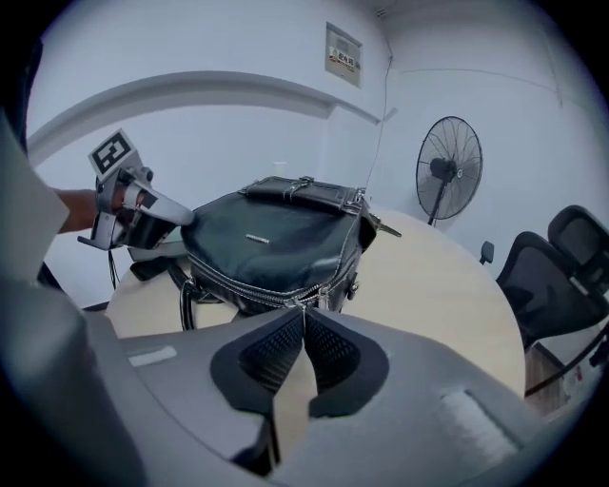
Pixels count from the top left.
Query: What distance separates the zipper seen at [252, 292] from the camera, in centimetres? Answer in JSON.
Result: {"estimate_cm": 12.5}
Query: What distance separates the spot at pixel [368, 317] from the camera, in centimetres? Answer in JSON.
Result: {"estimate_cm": 17.1}
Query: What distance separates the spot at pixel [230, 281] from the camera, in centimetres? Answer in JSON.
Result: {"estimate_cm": 12.7}
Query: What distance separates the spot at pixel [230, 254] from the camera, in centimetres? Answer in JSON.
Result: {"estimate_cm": 14.3}
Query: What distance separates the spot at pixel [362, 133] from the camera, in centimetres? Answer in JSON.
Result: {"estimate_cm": 118.6}
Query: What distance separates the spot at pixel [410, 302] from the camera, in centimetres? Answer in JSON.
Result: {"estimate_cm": 18.6}
